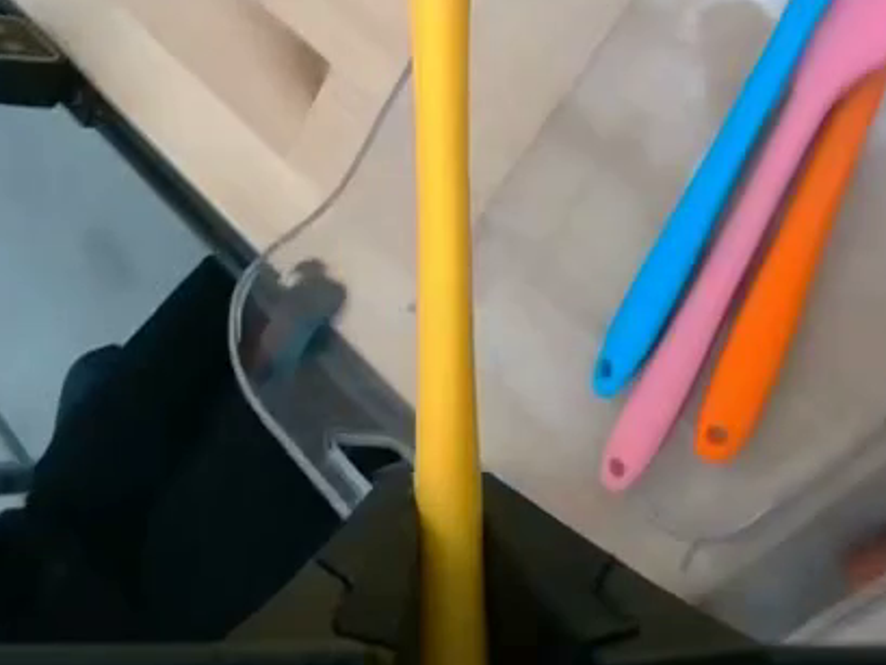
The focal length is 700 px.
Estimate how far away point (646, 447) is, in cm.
24.6
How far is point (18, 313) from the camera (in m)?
1.957
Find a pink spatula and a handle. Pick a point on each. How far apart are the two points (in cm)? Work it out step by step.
Pink spatula: at (863, 40), depth ≈ 18.9 cm
Handle: at (776, 302), depth ≈ 21.5 cm
Offset in the image plane ≈ 6.9 cm
Depth offset = 21.5 - 18.9 = 2.6 cm
Straight-line distance = √(offset in the image plane² + depth offset²) = √(6.9² + 2.6²) = 7.4 cm
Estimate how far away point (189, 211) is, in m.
0.366
